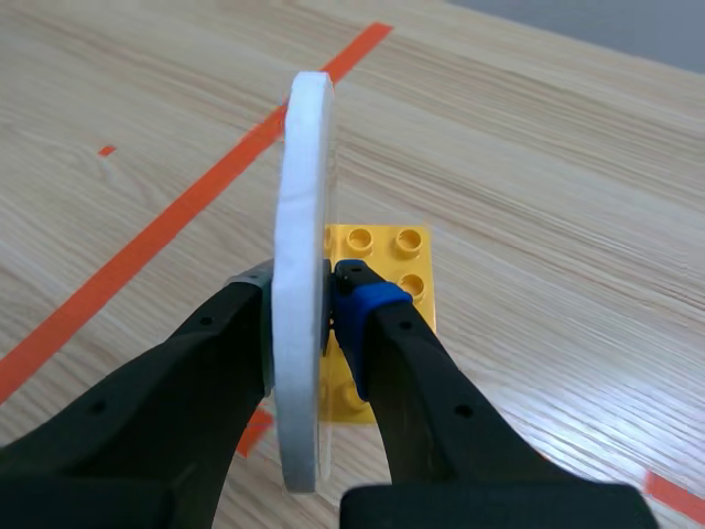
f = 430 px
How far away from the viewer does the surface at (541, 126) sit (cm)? 30.7 centimeters
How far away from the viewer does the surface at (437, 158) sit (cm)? 29.1 centimeters
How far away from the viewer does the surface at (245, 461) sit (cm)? 19.3 centimeters
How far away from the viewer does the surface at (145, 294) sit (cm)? 23.8 centimeters
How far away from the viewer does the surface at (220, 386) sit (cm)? 8.6 centimeters
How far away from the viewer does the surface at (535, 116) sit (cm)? 31.3 centimeters
